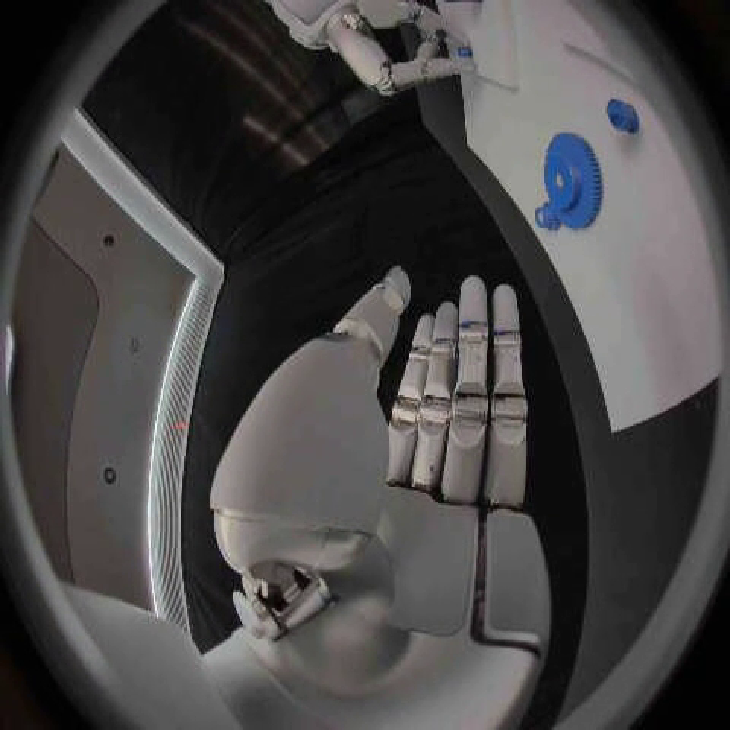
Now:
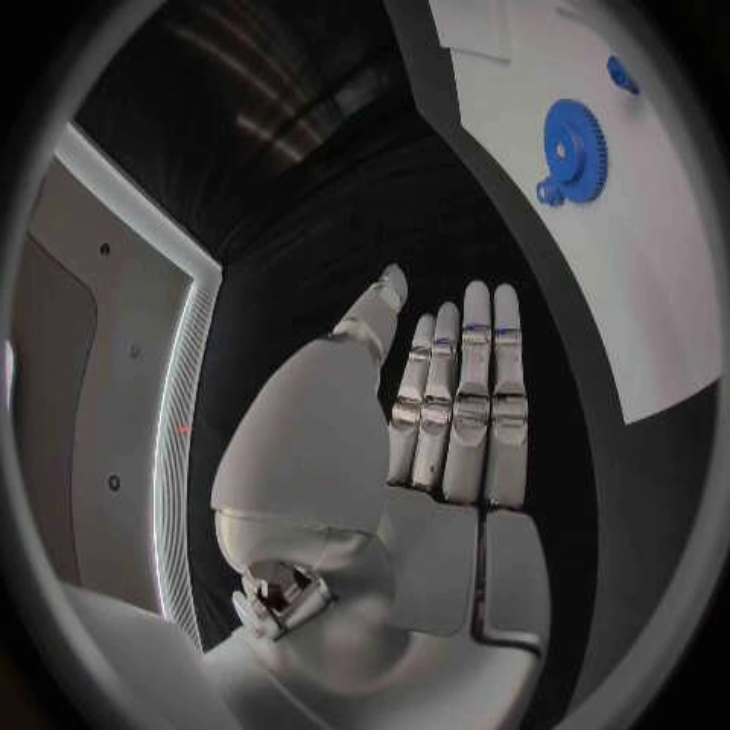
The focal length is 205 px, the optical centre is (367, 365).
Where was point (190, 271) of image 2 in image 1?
[193, 269]
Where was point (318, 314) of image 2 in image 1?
[319, 317]
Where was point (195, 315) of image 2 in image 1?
[195, 313]
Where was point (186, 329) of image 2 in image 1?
[186, 327]
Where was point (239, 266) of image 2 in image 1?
[241, 267]
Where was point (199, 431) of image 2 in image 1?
[197, 428]
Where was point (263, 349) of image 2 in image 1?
[264, 349]
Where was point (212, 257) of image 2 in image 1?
[214, 256]
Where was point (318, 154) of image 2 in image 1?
[323, 160]
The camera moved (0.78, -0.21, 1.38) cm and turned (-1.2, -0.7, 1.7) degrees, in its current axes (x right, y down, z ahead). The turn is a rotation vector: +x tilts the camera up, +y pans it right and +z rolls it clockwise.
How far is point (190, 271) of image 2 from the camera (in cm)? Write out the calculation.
In image 1: (193, 269)
Lens distortion: too large to triangulate
Depth by eye ~ 128.3 cm
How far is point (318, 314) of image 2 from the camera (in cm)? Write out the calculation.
In image 1: (319, 317)
Lens distortion: too large to triangulate
Depth by eye ~ 85.2 cm
